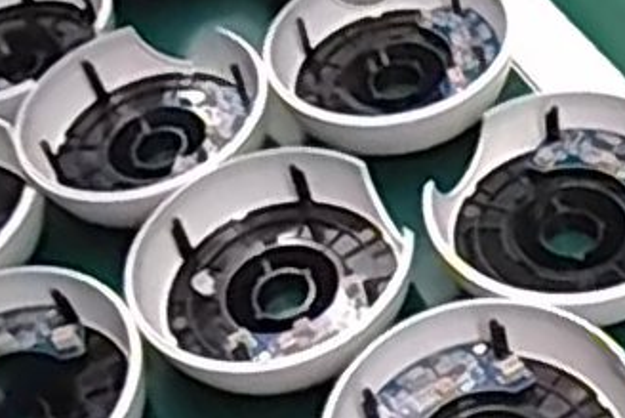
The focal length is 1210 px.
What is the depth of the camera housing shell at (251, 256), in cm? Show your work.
Endpoints: (124, 265), (413, 265)
True size ≈ 12.3 cm
Apparent size = 413 - 124 = 289 px
Depth = focal length · true size / apparent size = 1210 · 12.3 / 289 = 51.5 cm
